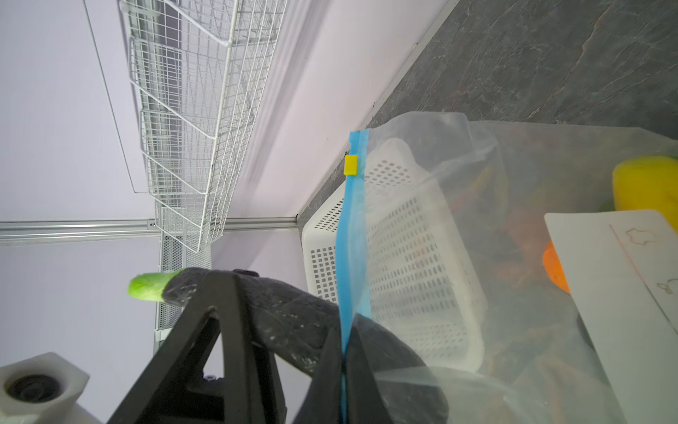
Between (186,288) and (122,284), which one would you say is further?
(122,284)

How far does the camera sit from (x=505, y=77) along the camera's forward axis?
297 millimetres

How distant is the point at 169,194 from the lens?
0.54 m

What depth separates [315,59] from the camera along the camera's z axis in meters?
0.41

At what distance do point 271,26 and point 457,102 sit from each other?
0.877ft

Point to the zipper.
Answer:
(352,227)

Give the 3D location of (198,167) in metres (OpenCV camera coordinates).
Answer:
(-0.315, -0.074, 0.520)

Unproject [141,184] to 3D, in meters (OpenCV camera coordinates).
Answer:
(-0.441, -0.039, 0.520)

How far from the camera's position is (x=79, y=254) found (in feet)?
1.93

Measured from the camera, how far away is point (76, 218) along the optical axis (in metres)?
0.58

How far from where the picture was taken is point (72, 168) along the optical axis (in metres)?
0.46

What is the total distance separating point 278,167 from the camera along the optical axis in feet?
2.06

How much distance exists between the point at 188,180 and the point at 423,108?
528mm

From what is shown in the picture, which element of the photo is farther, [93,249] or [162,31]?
[93,249]

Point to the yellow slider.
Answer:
[350, 165]

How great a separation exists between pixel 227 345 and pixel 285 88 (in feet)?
1.43

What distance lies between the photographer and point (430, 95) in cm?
38.8

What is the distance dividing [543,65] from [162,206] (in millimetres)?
738

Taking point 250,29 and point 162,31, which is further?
point 162,31

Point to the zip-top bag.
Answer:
(477, 147)
